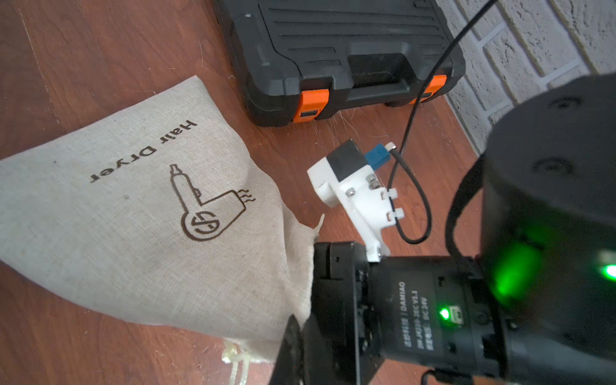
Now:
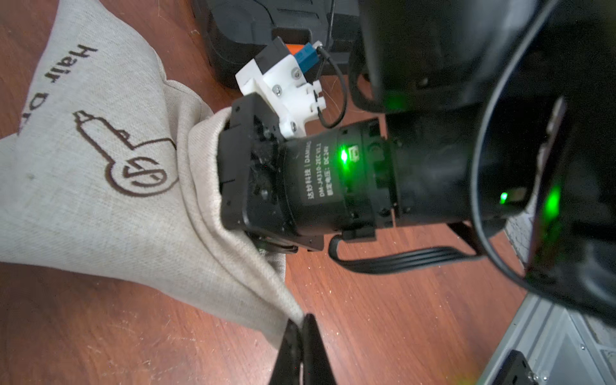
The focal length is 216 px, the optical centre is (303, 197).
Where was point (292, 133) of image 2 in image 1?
moved
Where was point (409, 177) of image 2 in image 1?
moved
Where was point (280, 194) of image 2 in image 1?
moved
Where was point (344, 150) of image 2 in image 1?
moved
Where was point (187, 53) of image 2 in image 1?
[225, 98]
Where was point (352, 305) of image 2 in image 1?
hidden
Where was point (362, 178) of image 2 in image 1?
moved
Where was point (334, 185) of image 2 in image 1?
moved
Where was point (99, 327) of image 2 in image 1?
[163, 335]
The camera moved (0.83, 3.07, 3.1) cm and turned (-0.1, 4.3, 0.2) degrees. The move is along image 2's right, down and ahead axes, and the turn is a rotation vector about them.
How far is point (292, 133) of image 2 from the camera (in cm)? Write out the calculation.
Same point in image 1: it moved, so can't triangulate
Estimated depth ≈ 12.5 cm
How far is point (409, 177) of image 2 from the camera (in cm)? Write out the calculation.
Same point in image 1: it moved, so can't triangulate
Estimated depth ≈ 8.8 cm
